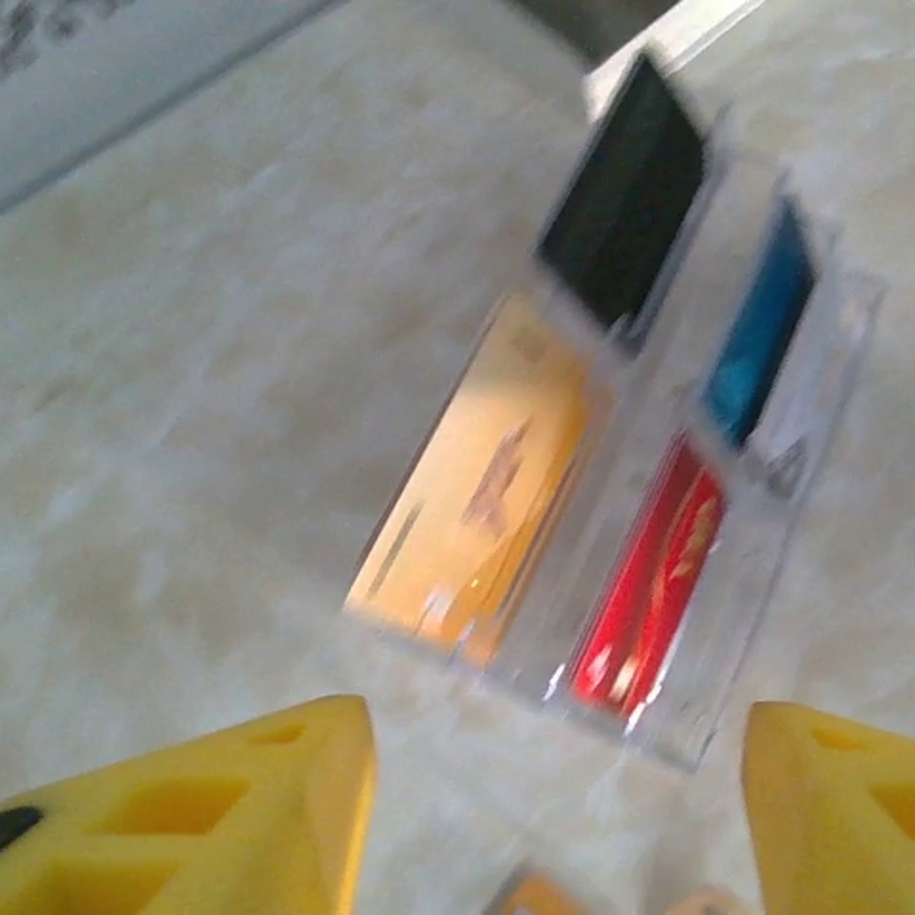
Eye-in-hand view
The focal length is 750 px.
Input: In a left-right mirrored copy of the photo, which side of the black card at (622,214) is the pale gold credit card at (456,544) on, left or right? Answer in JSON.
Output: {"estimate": "right"}
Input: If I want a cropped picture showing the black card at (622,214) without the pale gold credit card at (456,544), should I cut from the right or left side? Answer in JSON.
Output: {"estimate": "left"}
